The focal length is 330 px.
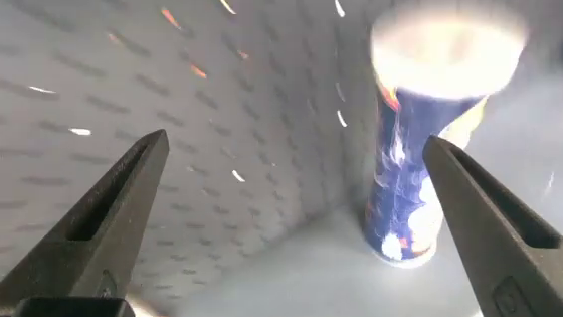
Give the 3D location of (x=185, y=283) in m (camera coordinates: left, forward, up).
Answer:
(0.083, 0.286, -0.107)

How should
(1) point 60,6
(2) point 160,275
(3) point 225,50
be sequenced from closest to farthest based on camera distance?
1. (1) point 60,6
2. (3) point 225,50
3. (2) point 160,275

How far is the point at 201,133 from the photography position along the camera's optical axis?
0.685 ft

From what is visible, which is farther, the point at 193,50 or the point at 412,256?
the point at 412,256

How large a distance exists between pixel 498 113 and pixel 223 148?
1.314 ft

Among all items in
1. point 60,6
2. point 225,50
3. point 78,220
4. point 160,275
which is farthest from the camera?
point 160,275

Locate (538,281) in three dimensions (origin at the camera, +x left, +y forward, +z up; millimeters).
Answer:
(-55, 75, -26)

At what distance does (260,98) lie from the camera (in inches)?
8.59

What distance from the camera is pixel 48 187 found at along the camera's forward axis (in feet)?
0.57

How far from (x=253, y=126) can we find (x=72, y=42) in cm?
11.4

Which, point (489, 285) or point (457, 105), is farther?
point (457, 105)

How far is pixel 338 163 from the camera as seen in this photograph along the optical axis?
0.30m

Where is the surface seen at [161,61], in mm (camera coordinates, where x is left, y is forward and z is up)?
(61, 170, 49)

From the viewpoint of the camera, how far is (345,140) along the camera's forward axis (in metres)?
0.29

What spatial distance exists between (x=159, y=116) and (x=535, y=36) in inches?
16.07

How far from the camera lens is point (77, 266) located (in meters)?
0.07

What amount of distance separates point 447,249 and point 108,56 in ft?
1.06

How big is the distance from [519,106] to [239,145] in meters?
0.42

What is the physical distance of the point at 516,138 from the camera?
16.70 inches

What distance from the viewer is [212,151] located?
222mm

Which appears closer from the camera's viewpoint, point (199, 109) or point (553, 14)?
point (199, 109)

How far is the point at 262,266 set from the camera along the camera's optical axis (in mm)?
331

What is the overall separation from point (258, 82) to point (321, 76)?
5.0 cm
